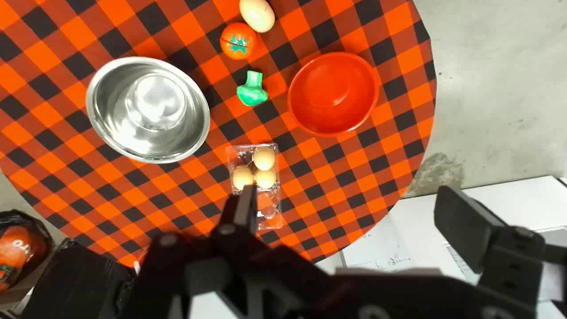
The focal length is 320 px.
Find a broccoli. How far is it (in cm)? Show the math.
Position in the image: (252, 88)
Edges: (246, 72), (255, 105)
Apparent size = √((255 - 246)² + (105 - 72)²) = 34 px
Physical size ≈ 5.9 cm
Depth = focal length × physical size / apparent size = 320 × 5.9 / 34 = 55.5 cm
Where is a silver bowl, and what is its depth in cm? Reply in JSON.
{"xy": [148, 110], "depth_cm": 59.6}
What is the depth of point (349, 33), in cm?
56.3
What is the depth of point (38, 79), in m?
0.567
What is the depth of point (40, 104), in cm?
59.2
